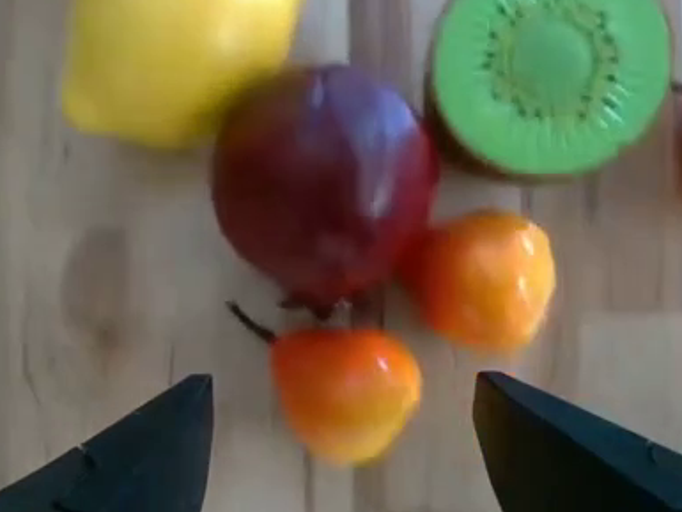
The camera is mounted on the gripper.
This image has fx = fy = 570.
> Suppose the planner mirrors the frame horizontally. Which side, left or right, holds the cut kiwi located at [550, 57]?
left
> Which border of the image, left or right, is farther from the cut kiwi?
left
